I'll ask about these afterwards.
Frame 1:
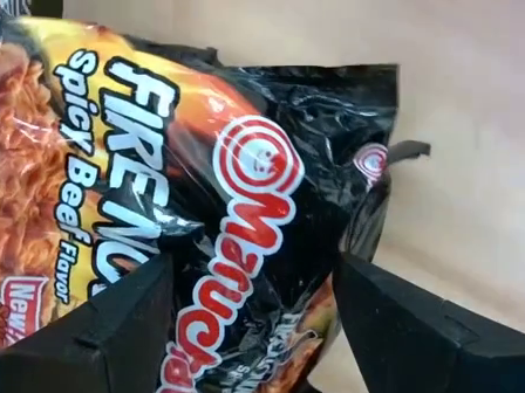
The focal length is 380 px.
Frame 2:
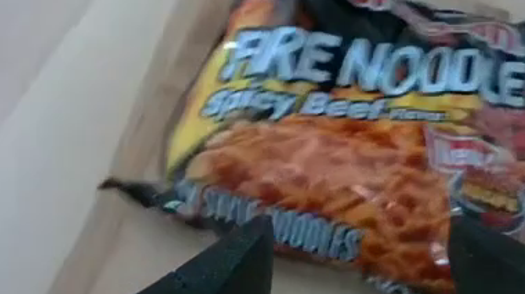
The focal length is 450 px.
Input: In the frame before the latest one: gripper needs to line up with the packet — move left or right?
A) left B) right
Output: A
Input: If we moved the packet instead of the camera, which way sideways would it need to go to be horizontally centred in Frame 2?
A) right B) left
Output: B
